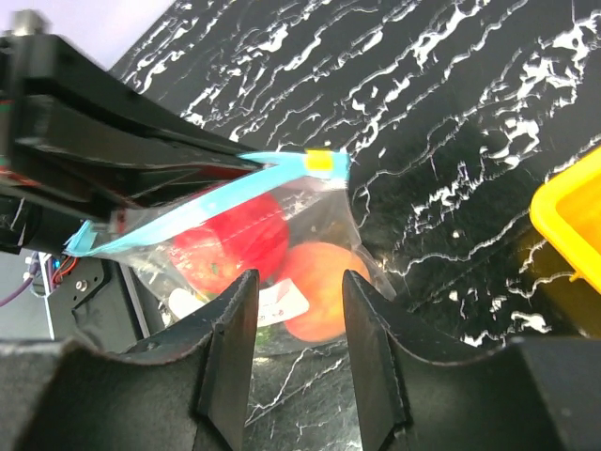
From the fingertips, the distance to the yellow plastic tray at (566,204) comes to 185 mm.
